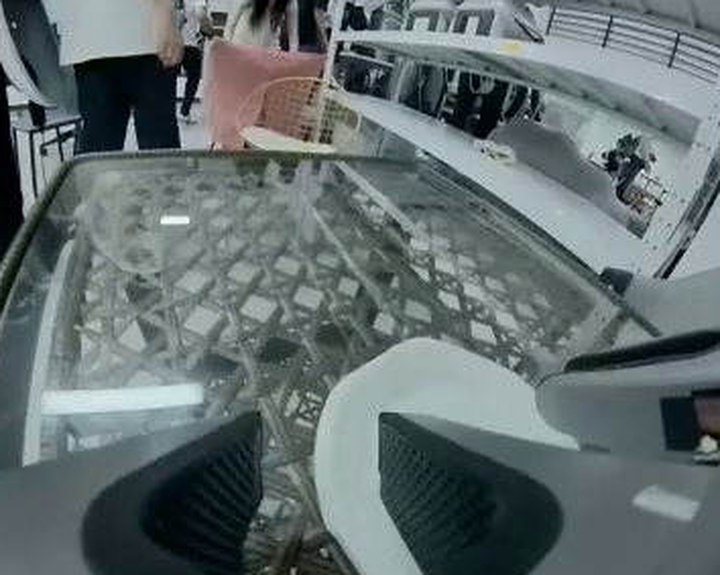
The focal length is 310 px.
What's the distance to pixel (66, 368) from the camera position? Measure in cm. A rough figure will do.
Roughly 12 centimetres from the viewpoint.
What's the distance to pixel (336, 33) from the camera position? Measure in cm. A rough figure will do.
Roughly 153 centimetres from the viewpoint.
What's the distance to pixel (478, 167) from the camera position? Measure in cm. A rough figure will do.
Roughly 96 centimetres from the viewpoint.
